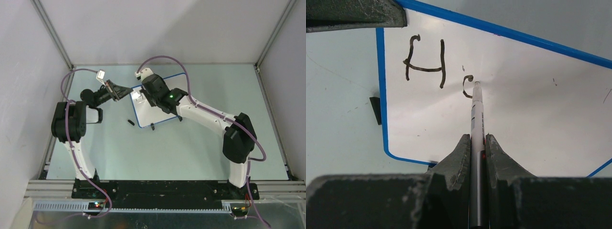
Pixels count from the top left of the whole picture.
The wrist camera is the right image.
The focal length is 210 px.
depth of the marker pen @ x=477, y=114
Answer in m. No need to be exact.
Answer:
roughly 0.16 metres
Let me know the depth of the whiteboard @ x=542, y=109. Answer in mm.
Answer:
roughly 206 millimetres
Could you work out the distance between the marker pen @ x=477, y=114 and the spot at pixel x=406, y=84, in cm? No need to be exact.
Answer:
roughly 8 centimetres
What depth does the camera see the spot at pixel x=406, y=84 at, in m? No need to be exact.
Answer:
roughly 0.20 metres
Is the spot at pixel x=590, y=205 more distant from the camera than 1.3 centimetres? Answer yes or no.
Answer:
yes
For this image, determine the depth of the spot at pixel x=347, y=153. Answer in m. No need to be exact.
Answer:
roughly 0.31 metres
